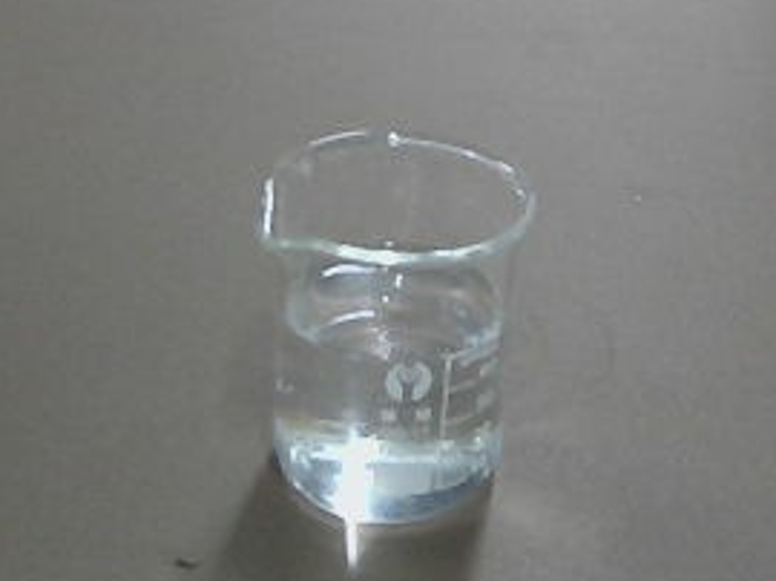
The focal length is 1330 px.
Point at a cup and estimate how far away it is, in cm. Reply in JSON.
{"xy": [372, 317], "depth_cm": 23.1}
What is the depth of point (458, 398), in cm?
24.2
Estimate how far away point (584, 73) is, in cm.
47.3
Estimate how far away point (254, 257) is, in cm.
33.5
